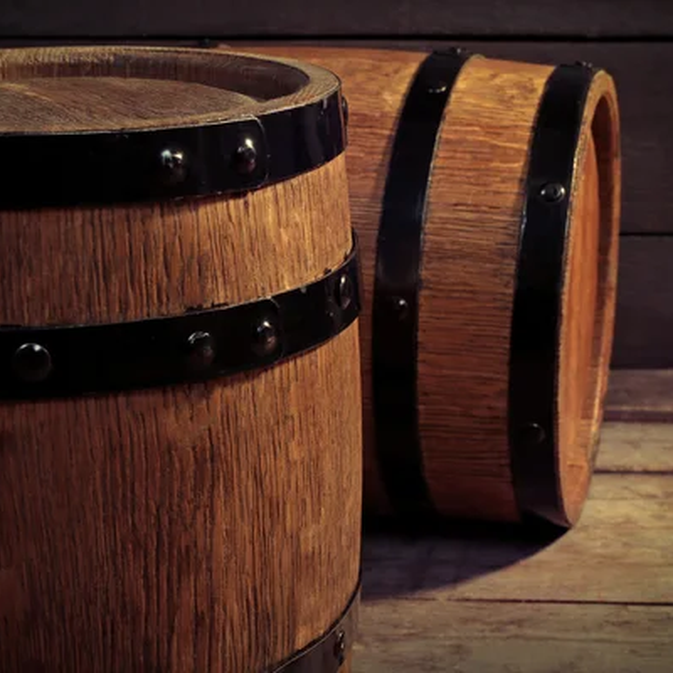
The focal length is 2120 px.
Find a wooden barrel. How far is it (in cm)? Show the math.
Location: (482, 275)
Edges: (468, 56), (495, 517)
Apparent size = √((495 - 468)² + (517 - 56)²) = 462 px
Real size ≈ 20.2 cm
Depth = focal length × real size / apparent size = 2120 × 20.2 / 462 = 92.7 cm
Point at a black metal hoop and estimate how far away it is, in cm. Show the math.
Location: (406, 281)
Edges: (392, 503), (433, 52)
Apparent size = √((433 - 392)² + (503 - 52)²) = 453 px
Real size ≈ 19.8 cm
Depth = focal length × real size / apparent size = 2120 × 19.8 / 453 = 92.7 cm
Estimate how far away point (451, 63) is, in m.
0.973
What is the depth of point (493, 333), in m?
0.920
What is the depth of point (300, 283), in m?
0.742
